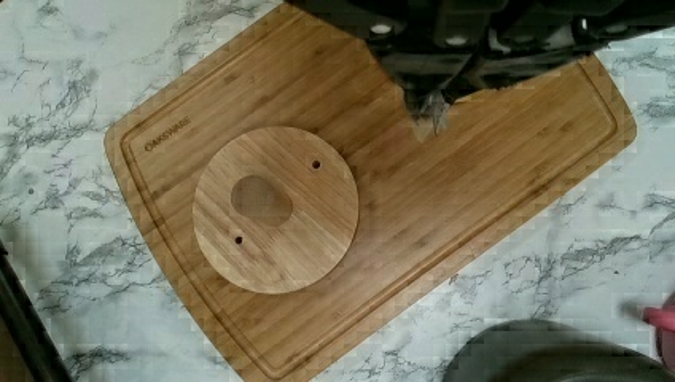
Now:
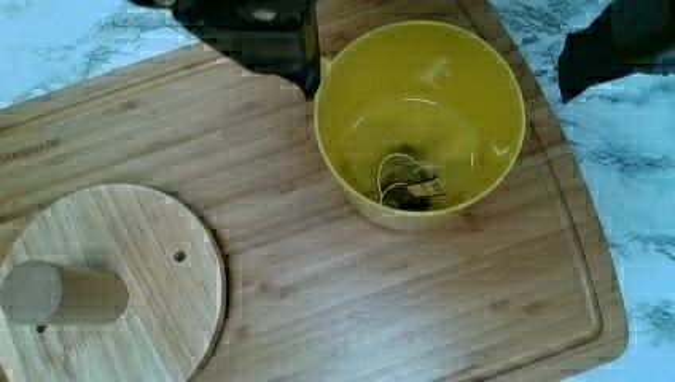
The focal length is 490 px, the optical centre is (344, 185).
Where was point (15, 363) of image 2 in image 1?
[229, 268]
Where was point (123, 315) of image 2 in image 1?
[292, 214]
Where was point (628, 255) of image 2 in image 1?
[621, 74]
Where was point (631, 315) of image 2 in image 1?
[634, 114]
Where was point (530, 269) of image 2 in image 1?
[557, 102]
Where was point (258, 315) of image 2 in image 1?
[379, 191]
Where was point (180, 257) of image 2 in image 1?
[316, 164]
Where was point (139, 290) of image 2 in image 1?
[296, 194]
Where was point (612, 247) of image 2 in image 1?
[609, 72]
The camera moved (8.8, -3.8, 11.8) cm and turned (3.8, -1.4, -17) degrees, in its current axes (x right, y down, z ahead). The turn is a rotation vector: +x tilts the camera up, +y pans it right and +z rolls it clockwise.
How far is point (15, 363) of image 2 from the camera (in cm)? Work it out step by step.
Match in image 1: (229, 268)
Lens distortion: small
With the camera's turn undone = (229, 268) rotated by (-3.8, 1.4, 17) degrees = (216, 265)
Shift in x = 216 - 15 = 201 px
Pixels from centre = 216 - 344 = -128 px
Depth = (focal length * move right - pixels from centre * move ahead) / shift = (490 * 8.8 - (-128) * 11.8) / 201 = (4312 - (-1510.4)) / 201 = 5822.4 / 201 = 29.0 cm
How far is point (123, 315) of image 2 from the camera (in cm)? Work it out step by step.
Match in image 1: (292, 214)
Lens distortion: small
With the camera's turn undone = (292, 214) rotated by (-3.8, 1.4, 17) degrees = (293, 231)
Shift in x = 293 - 123 = 170 px
Pixels from centre = 293 - 344 = -51 px
Depth = (focal length * move right - pixels from centre * move ahead) / shift = (490 * 8.8 - (-51) * 11.8) / 170 = (4312 - (-601.8)) / 170 = 4913.8 / 170 = 28.9 cm
